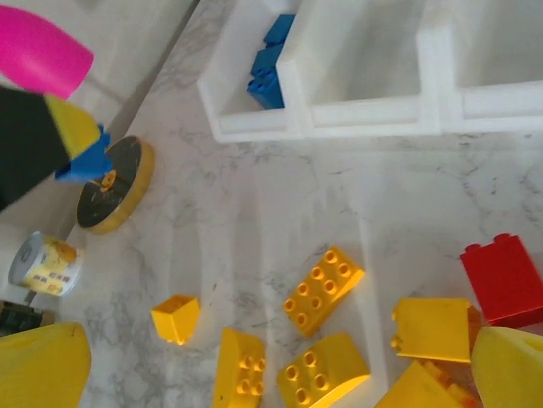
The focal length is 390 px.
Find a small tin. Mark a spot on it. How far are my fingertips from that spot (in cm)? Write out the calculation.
Where the fingertips would meet: pixel (281, 346), depth ~ 9.3 cm
Small tin: pixel (45, 263), depth ~ 50.1 cm
Ahead = object depth - fingertip depth = 50.1 - 9.3 = 40.8 cm
Right of the fingertips ~ -30.1 cm
Down from the fingertips ~ 5.3 cm
Straight-line distance = sqrt(ahead**2 + right**2 + down**2) = sqrt(40.8**2 + (-30.1)**2 + 5.3**2) = 51.0 cm
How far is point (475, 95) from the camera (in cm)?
24.2
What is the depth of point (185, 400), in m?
0.33
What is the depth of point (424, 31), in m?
0.24
